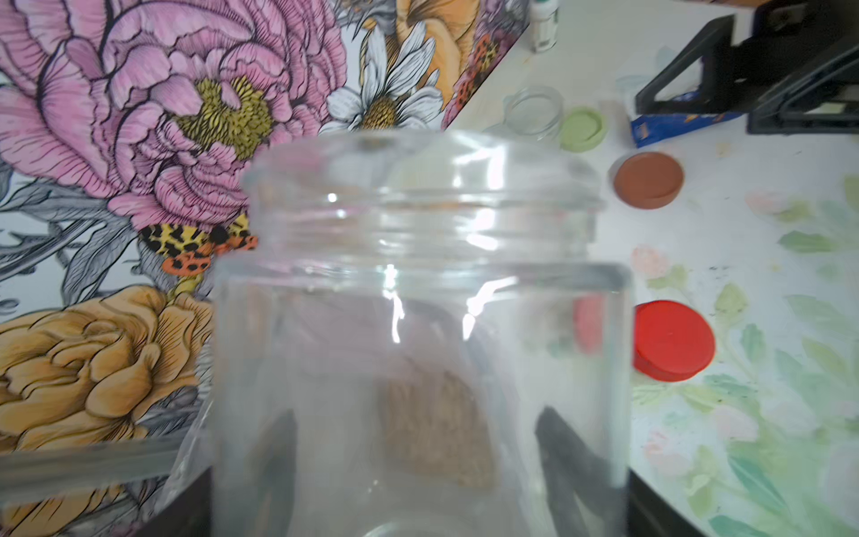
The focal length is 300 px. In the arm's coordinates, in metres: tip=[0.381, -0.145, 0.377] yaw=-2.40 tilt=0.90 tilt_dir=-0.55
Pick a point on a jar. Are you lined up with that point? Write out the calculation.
Jar: pixel (374, 446)
Going straight down, the gripper lands at: (508, 399)
Gap right in the picture ≈ -0.005 m
Gap up in the picture ≈ -0.001 m
Picture right, in the arm's axes = (cos(yaw), sin(yaw)) = (cos(-2.40), sin(-2.40)) = (-0.737, -0.675)
Picture up, in the arm's axes = (-sin(yaw), cos(yaw)) = (0.675, -0.737)
Move = gap right × picture right + gap up × picture up = -0.005 × (-0.737, -0.675) + (-0.001) × (0.675, -0.737) = (0.003, 0.004) m
New position = tip + move = (0.381, -0.145) + (0.003, 0.004) = (0.384, -0.141) m
Length of the move = √(0.003² + 0.004²) = 0.005 m
Lined up (within 0.02 m)? 0.005 < 0.02, so yes
